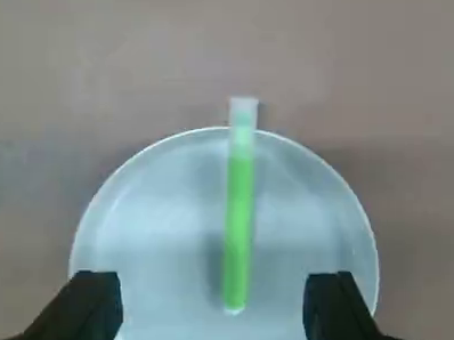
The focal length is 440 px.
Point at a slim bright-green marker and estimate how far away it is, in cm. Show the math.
Location: (241, 209)
Opposite edges: (234, 314), (244, 97)
Span in the image = √((244 − 234)² + (314 − 97)²) = 217 px
Physical span ≈ 13.7 cm
Depth = focal length × physical span ÷ span in the image = 440 × 13.7 ÷ 217 = 27.8 cm
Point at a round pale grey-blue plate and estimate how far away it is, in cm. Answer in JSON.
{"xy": [163, 261], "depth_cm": 27.7}
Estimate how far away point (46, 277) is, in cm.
28.0
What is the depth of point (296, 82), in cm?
28.1
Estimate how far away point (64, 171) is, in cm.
27.7
